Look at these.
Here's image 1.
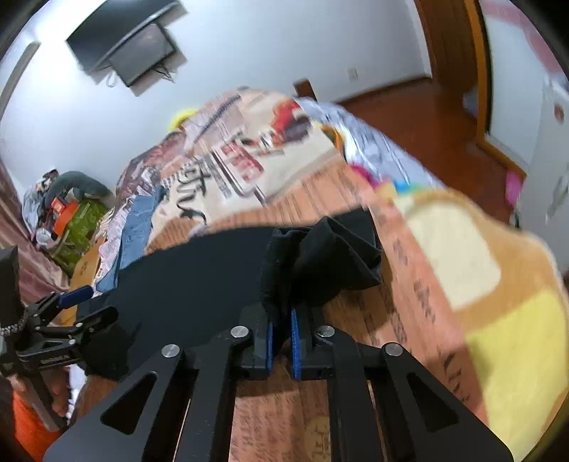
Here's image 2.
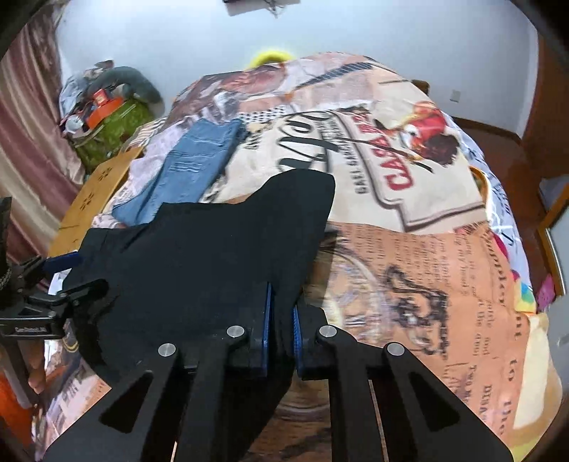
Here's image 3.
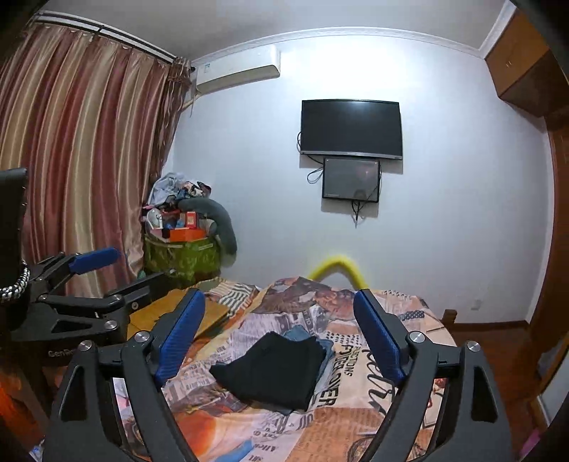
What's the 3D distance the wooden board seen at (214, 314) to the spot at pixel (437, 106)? 76.5 in
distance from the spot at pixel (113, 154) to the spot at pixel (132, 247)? 30.8 in
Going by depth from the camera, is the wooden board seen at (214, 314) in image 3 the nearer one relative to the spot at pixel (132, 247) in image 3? yes
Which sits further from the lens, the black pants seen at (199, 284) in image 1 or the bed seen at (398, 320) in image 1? the black pants
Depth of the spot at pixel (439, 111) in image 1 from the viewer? 40.2 in
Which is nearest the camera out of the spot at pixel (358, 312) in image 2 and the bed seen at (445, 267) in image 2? the spot at pixel (358, 312) in image 2
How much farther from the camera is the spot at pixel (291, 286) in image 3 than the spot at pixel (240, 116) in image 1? 14.4 in
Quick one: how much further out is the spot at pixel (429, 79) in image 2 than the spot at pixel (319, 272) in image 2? 28.5 in
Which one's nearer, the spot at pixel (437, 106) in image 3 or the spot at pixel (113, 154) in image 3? the spot at pixel (437, 106) in image 3
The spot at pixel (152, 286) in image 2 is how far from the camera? 6.1 in
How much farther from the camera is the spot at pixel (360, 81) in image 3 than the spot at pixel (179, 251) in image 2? 43.2 in
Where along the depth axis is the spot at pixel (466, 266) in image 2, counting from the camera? 6.5 in
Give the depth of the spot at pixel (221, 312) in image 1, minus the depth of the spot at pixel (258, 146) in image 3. -57.7 in
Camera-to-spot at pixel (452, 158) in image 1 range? 31.4 in
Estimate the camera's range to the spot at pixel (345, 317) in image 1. 6.4 in
